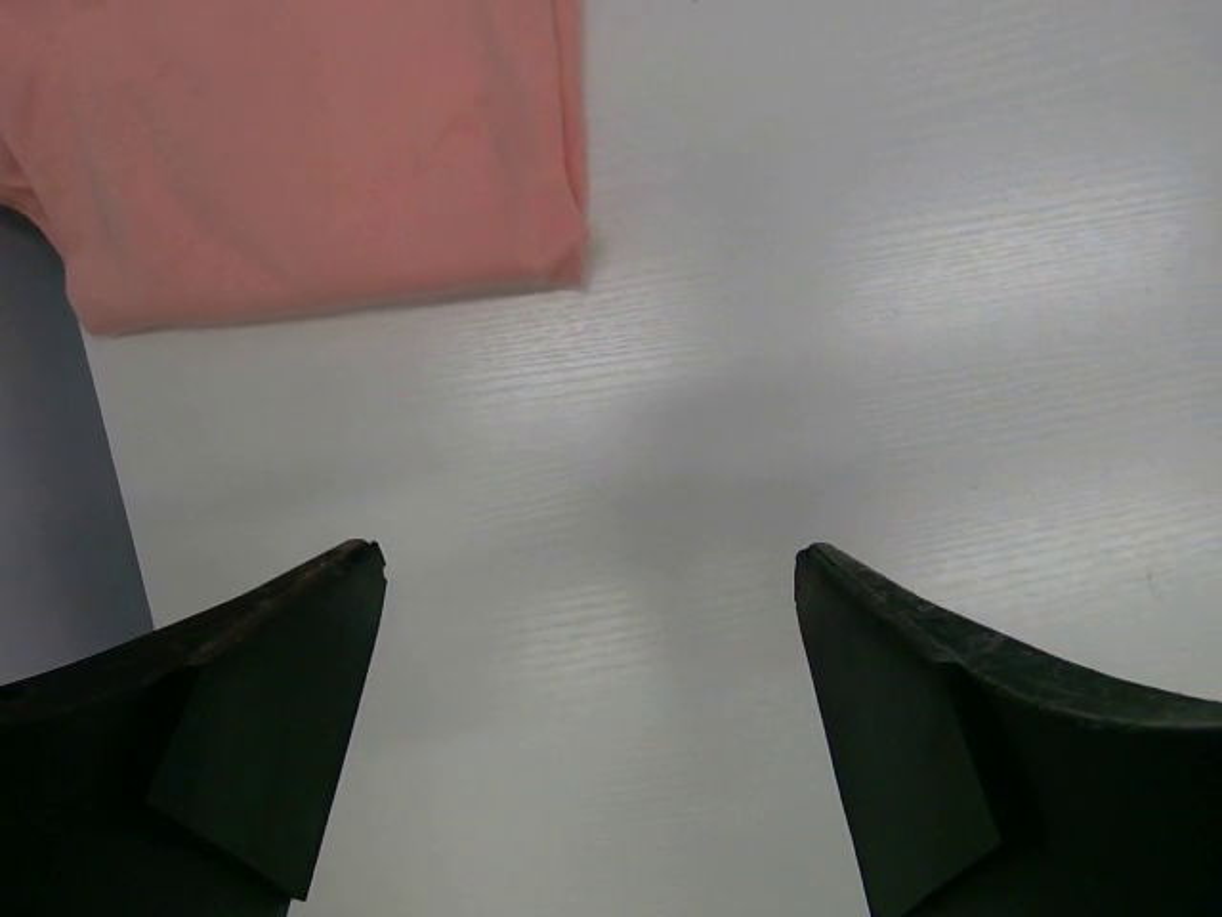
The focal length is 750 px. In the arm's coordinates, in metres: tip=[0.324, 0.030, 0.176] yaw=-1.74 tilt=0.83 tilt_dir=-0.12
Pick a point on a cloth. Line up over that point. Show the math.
Cloth: at (222, 161)
Spot straight below the gripper: (626, 484)
Error right in the picture ~ -0.147 m
Error up in the picture ~ 0.125 m
Picture right, in the arm's axes = (cos(yaw), sin(yaw)) = (cos(-1.74), sin(-1.74)) = (-0.168, -0.986)
Picture up, in the arm's axes = (-sin(yaw), cos(yaw)) = (0.986, -0.168)
Move = error right * picture right + error up * picture up = -0.147 * (-0.168, -0.986) + 0.125 * (0.986, -0.168) = (0.148, 0.124) m
Target = tip + move = (0.324, 0.030) + (0.148, 0.124) = (0.472, 0.154) m
Length of the move = sqrt(0.148**2 + 0.124**2) = 0.193 m
Lined up before moving (within 0.02 m)? 0.193 >= 0.02, so no
